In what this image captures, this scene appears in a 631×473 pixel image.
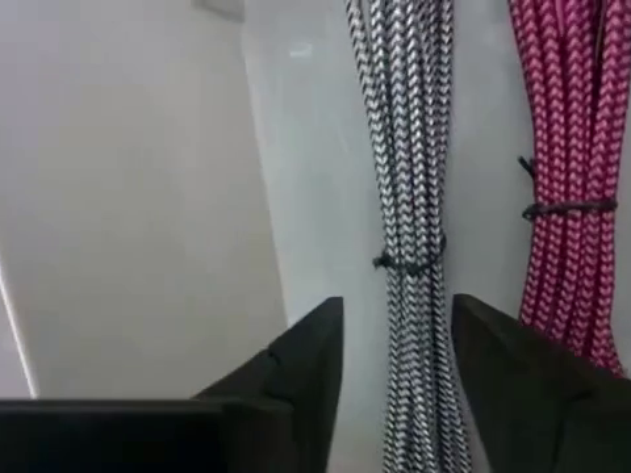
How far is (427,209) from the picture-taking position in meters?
0.11

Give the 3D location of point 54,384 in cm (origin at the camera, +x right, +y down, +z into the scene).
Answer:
(-5.0, 2.9, 8.7)

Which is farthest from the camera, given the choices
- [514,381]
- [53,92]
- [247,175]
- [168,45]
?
[247,175]

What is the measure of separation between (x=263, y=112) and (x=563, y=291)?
0.342ft

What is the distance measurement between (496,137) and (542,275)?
39 millimetres

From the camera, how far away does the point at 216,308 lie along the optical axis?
0.408ft

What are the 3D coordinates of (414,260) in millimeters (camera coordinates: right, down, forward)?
(27, 7, 114)

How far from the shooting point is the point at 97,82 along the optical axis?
0.10m

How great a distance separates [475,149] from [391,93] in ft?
0.09

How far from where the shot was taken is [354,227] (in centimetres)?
13.7

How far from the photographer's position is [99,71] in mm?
101

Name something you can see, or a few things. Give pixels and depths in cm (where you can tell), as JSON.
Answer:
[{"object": "maroon cable", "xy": [569, 132]}, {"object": "pale grey tray", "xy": [130, 171], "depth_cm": 10.6}, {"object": "black-and-white braided cable", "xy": [404, 158]}]

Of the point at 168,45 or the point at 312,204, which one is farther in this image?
the point at 312,204

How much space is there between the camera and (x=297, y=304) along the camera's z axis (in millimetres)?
151

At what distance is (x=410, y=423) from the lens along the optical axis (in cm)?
12.2

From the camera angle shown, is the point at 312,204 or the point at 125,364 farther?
the point at 312,204

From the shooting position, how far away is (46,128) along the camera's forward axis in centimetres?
9.1
